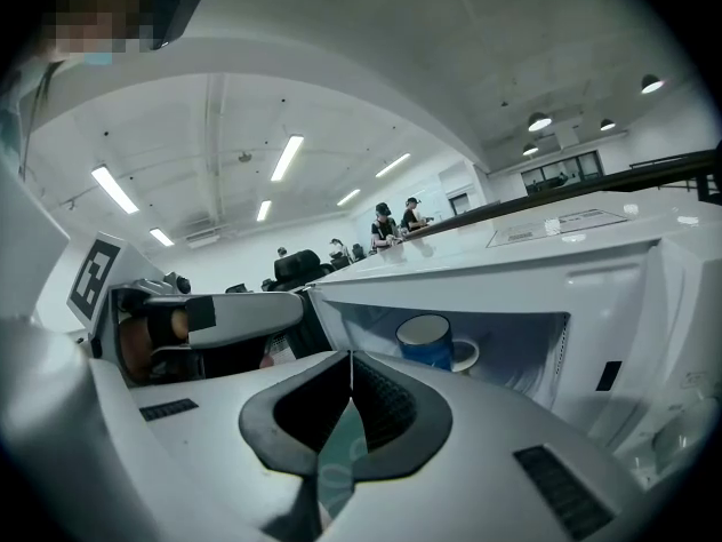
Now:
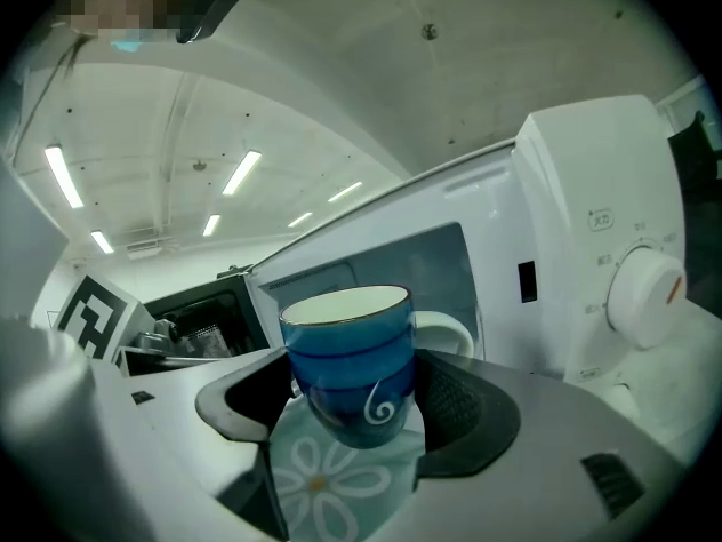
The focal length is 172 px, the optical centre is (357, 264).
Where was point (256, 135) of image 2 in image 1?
[295, 119]
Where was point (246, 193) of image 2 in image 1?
[293, 177]
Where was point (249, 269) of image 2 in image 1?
[312, 283]
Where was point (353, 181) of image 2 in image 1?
[401, 153]
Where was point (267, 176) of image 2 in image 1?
[312, 158]
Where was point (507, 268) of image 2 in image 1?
[595, 361]
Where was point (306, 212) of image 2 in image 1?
[354, 189]
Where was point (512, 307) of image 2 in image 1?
[585, 391]
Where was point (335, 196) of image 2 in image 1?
[382, 170]
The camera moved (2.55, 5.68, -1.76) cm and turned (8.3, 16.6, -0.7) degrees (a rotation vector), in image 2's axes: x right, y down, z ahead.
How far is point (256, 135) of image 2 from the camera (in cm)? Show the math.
Same point in image 1: (295, 119)
Lens distortion: too large to triangulate
Depth: about 232.9 cm
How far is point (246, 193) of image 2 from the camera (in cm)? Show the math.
Same point in image 1: (293, 177)
Lens distortion: too large to triangulate
Depth: about 368.5 cm
